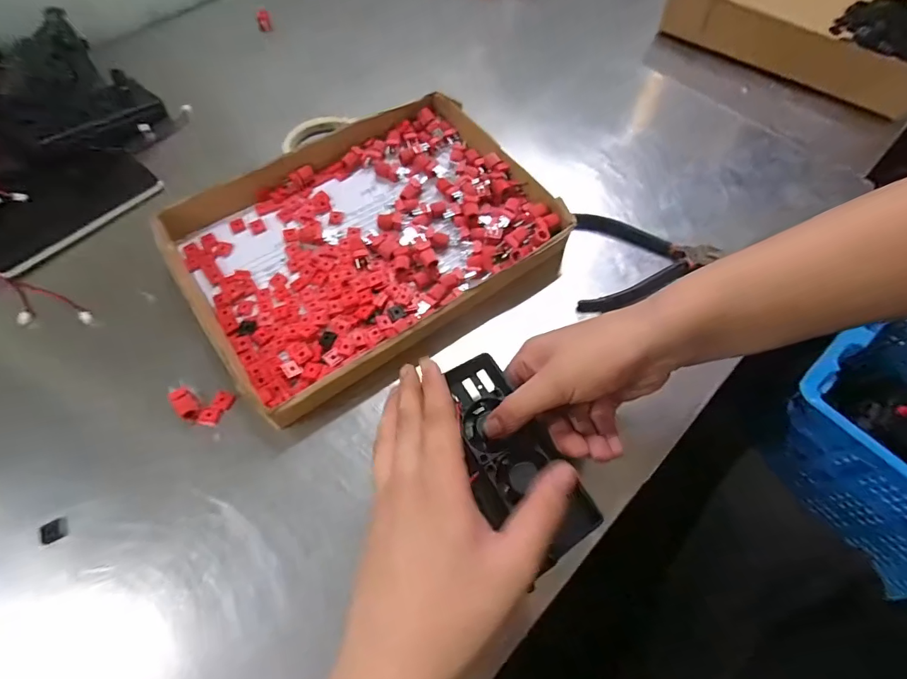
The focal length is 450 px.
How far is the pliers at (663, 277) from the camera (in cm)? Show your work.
Edge pixels: (576, 310), (722, 252)
Real size across the line of sight ≈ 14.7 cm
Size in the image = √((722 − 576)² + (310 − 252)²) = 157 px
Distance from the camera = focal length × real size / size in the image = 450 × 14.7 / 157 = 42.1 cm
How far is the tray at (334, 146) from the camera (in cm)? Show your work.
Edge pixels: (207, 340), (514, 159)
Real size across the line of sight ≈ 33.2 cm
Size in the image = √((514 − 207)² + (340 − 159)²) = 356 px
Distance from the camera = focal length × real size / size in the image = 450 × 33.2 / 356 = 42.0 cm
